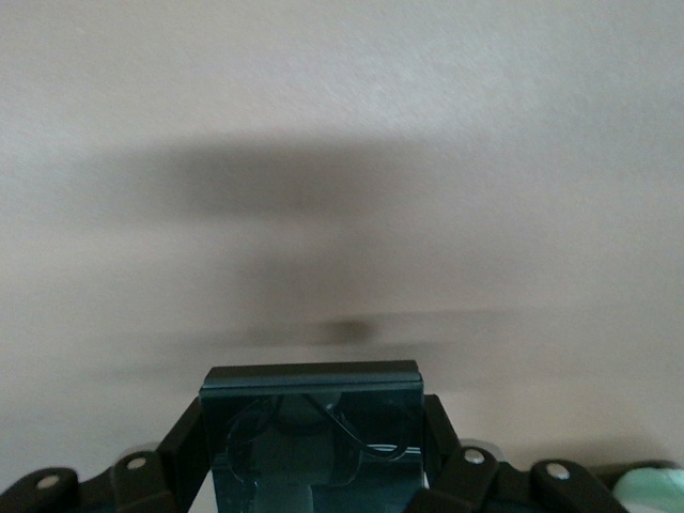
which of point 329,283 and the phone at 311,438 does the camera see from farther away Point 329,283
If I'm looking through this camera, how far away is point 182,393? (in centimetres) Approx. 19.1 cm
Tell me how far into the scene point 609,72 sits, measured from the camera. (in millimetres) Approx. 152 mm
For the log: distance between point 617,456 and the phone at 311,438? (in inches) Approx. 6.4 in
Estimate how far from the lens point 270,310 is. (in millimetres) Approx. 179 mm
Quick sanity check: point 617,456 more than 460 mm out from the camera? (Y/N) N
